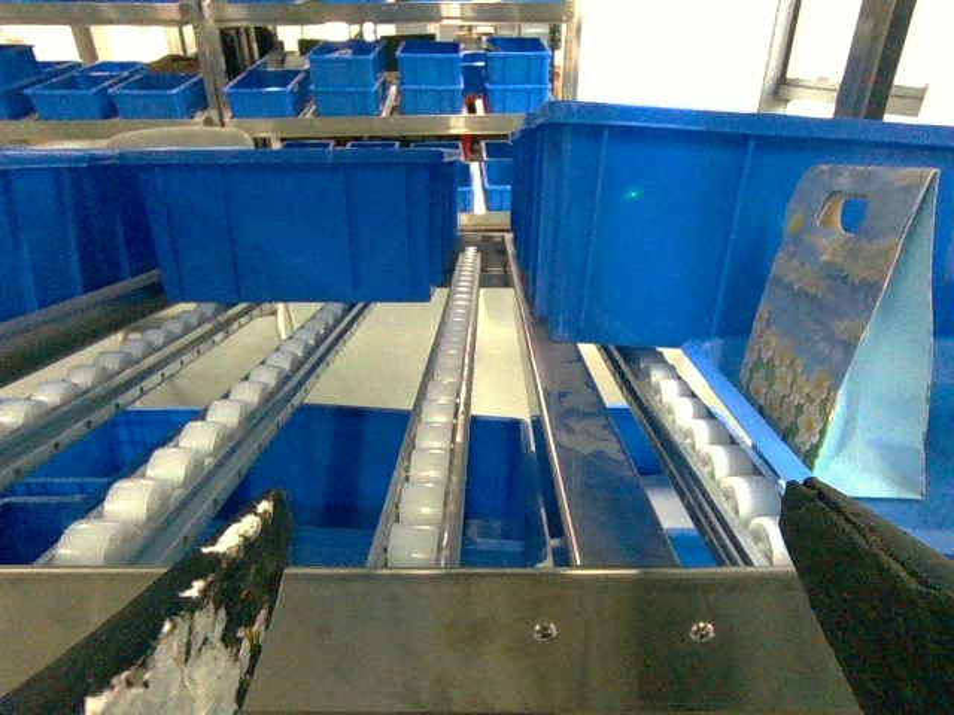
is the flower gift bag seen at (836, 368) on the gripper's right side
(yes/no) yes
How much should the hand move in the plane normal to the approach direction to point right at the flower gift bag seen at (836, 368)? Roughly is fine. right by 0.15 m; down by 0.07 m
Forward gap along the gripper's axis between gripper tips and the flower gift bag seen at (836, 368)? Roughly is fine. 0.16 m
